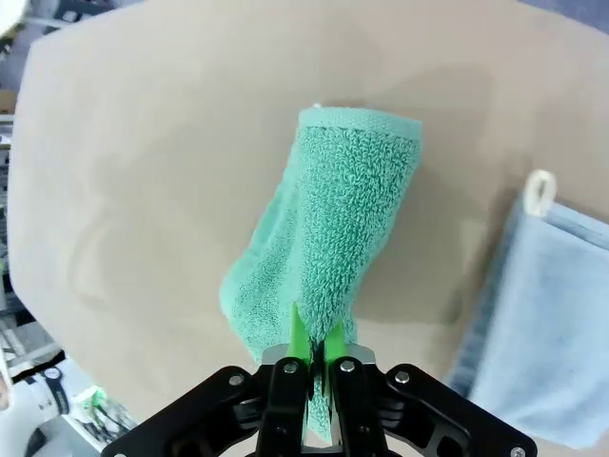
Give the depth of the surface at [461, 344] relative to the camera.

23.8 cm

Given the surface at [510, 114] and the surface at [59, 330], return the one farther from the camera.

the surface at [59, 330]

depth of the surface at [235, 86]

29.2 cm

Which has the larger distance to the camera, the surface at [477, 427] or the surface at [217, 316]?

the surface at [217, 316]

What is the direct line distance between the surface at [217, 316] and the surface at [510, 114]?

31.6 cm

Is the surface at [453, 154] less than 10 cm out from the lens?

no

